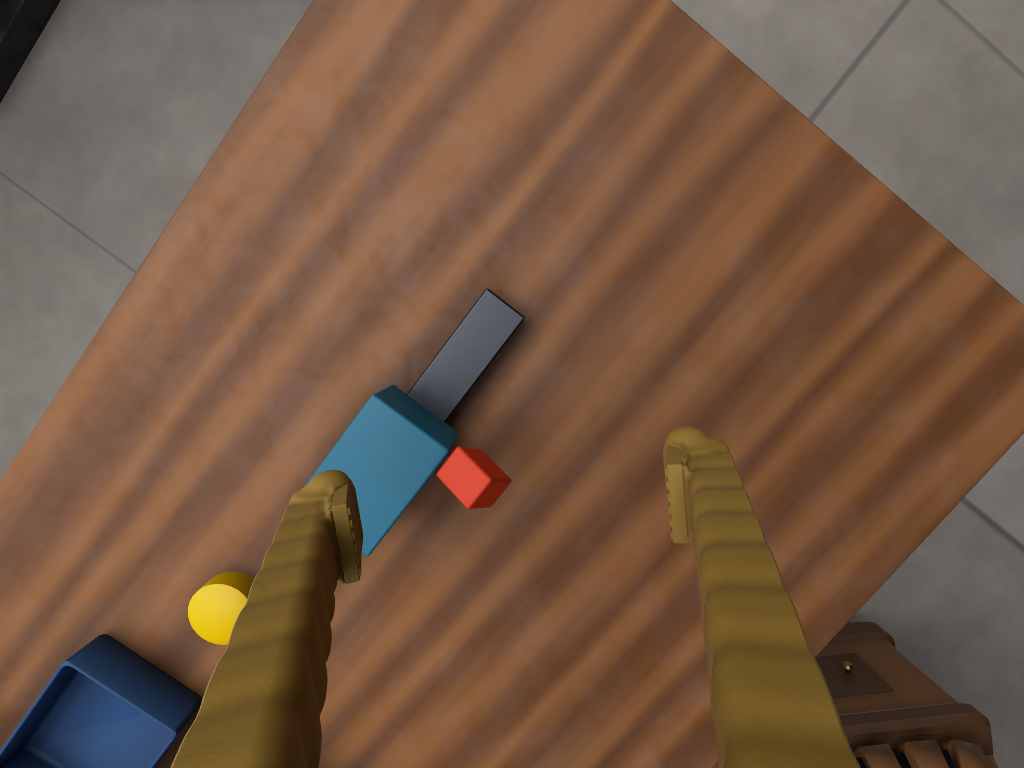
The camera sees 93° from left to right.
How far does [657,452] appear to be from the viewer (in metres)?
0.369

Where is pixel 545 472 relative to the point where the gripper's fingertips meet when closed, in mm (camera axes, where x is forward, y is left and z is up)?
(143, -26, -18)

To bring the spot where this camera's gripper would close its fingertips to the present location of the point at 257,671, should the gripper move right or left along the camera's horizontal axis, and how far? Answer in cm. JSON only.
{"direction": "left", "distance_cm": 5.2}

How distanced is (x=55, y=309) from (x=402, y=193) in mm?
1322

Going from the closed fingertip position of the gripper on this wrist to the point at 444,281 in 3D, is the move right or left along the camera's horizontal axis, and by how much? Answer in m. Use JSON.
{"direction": "left", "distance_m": 0.049}

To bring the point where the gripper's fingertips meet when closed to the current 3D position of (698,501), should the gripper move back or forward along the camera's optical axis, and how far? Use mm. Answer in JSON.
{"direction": "back", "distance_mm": 73}

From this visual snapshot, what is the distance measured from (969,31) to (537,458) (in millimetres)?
1492

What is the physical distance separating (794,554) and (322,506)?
0.360 m

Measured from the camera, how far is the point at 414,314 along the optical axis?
0.357 meters

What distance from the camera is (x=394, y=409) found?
0.300 m

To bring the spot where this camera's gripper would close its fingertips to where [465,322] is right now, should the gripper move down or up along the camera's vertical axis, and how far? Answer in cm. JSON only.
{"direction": "up", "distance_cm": 9.3}

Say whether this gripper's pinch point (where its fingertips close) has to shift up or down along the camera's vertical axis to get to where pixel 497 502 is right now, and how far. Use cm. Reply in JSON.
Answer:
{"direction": "down", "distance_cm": 4.2}

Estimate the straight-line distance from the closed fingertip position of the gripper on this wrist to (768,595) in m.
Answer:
0.138

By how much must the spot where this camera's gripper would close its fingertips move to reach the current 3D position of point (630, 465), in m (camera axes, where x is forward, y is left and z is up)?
(0.142, -0.091, -0.013)

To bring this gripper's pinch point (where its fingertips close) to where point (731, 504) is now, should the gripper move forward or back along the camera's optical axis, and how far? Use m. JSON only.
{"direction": "back", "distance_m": 0.079}

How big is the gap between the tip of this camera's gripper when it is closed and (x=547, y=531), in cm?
16.6

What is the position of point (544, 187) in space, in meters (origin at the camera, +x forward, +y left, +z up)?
(0.345, -0.023, 0.140)

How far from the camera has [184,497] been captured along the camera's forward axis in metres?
0.376

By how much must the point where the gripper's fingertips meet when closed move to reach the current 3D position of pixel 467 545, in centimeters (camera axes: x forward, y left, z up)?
(15.1, 3.5, -7.7)

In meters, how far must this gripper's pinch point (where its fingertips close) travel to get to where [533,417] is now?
0.141
